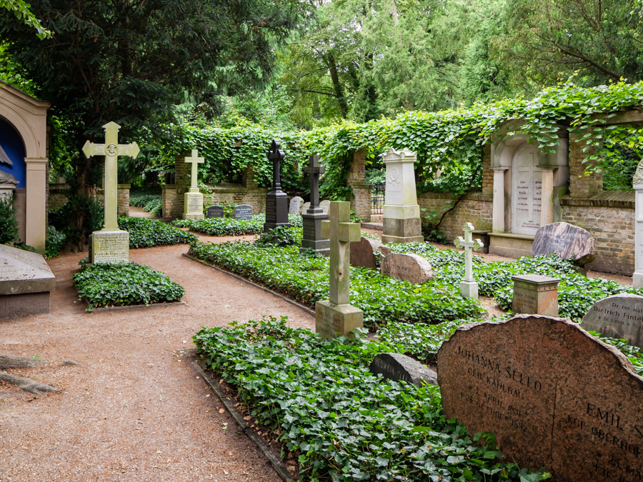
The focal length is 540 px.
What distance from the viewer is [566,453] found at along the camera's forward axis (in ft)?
8.69

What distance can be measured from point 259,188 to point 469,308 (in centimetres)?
1626

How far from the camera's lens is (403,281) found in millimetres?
8409

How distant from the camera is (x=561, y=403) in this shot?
266 cm

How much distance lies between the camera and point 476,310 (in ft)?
23.1

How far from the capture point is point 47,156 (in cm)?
1174

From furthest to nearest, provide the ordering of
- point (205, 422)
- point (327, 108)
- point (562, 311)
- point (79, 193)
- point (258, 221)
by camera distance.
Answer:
point (327, 108)
point (258, 221)
point (79, 193)
point (562, 311)
point (205, 422)

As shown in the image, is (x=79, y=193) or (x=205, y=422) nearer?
(x=205, y=422)

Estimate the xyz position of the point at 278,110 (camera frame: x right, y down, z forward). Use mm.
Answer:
(-2492, -7602, 31139)

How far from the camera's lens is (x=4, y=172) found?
11146 mm

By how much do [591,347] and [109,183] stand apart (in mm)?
9439

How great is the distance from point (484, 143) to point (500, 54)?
317 centimetres

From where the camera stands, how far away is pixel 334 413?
3.47m

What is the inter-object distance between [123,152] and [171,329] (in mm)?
5160

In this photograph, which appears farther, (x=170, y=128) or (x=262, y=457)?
(x=170, y=128)

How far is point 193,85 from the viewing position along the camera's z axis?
12.5 m

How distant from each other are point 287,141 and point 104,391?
18.6 m

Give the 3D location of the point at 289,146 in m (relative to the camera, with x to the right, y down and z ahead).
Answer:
(-1.35, -3.96, 22.49)

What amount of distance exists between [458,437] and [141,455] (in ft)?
6.56

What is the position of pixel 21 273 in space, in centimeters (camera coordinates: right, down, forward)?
(-396, 43, 687)

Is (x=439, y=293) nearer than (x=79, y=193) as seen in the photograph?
Yes

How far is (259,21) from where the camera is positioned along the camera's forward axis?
1288 cm

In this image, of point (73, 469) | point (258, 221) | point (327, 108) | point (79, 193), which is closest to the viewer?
point (73, 469)
